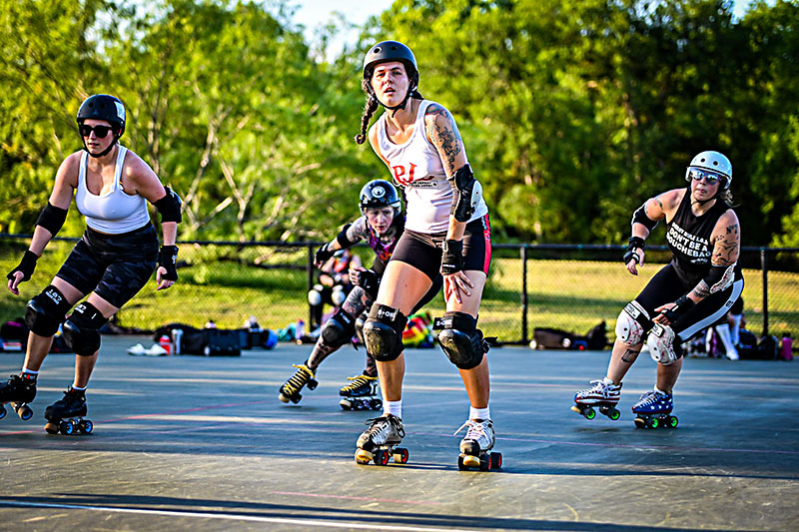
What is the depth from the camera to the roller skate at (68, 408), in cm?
1057.8
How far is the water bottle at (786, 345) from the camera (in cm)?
2489.1
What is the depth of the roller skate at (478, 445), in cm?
865.6
